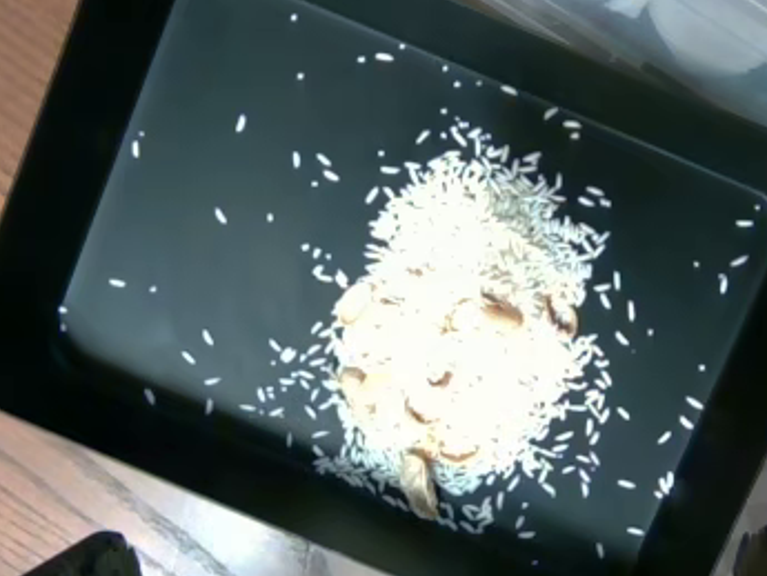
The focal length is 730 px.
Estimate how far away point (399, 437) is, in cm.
28.1
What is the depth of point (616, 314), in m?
0.278
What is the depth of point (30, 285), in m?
0.266
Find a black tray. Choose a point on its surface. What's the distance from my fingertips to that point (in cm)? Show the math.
Where the fingertips would meet: at (425, 568), depth ≈ 9.5 cm
Black tray: at (227, 10), depth ≈ 27.5 cm
Forward = object depth − fingertip depth = 27.5 − 9.5 = 18.0 cm
Right of the fingertips ≈ -7.7 cm
Down from the fingertips ≈ -15.0 cm
Straight-line distance = √(forward² + right² + down²) = √(18.0² + (-7.7)² + (-15.0)²) = 24.7 cm
